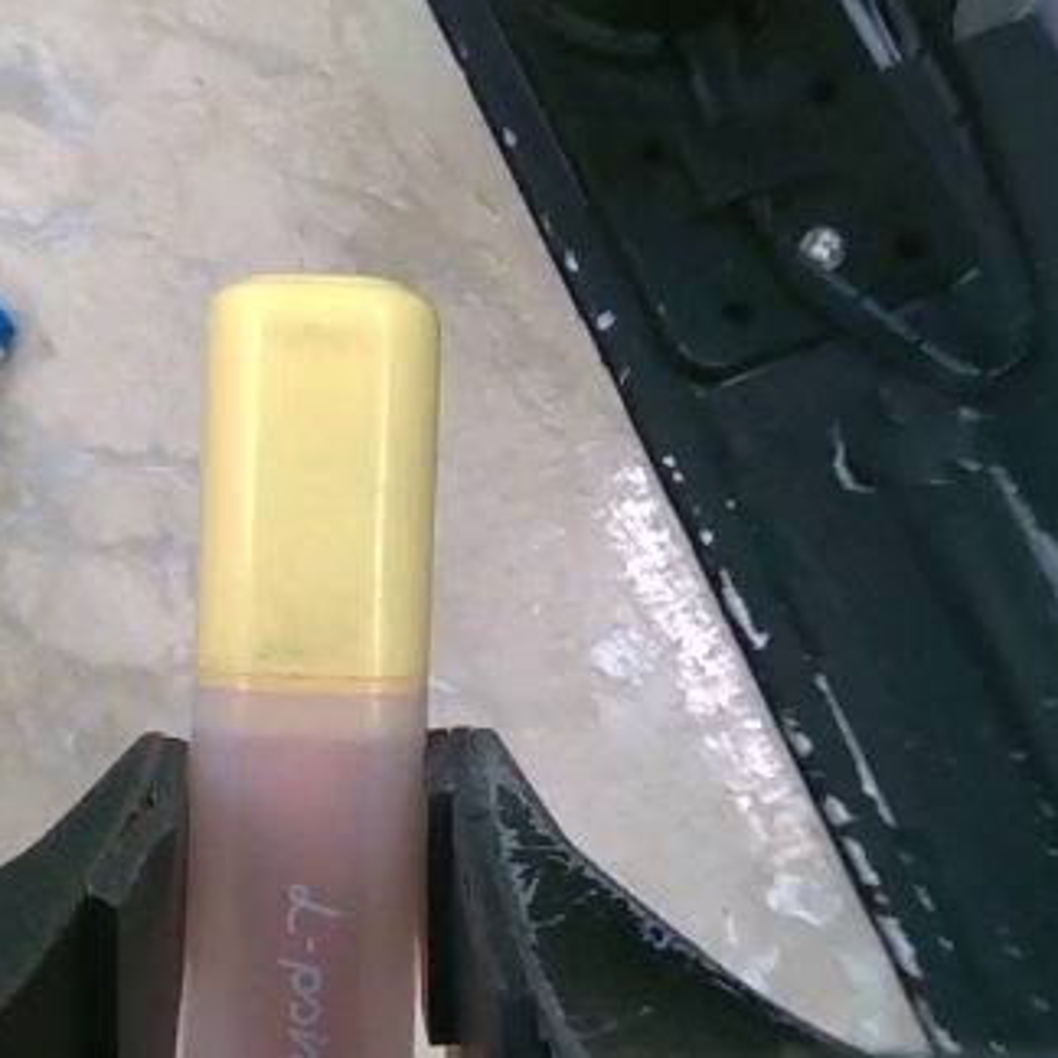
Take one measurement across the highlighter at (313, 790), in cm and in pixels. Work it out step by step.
Real span ~ 2.1 cm
Edge pixels: (189, 786), (418, 794)
Apparent span = sqrt((418 - 189)**2 + (794 - 786)**2) = 229 px
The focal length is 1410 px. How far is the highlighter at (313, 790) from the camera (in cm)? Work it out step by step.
Depth = focal length * real span / apparent span = 1410 * 2.1 / 229 = 12.9 cm
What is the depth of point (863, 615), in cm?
27.9
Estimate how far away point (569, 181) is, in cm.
30.6
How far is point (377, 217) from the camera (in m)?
0.308
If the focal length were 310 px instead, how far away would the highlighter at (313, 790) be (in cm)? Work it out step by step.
Depth = focal length * real span / apparent span = 310 * 2.1 / 229 = 2.8 cm
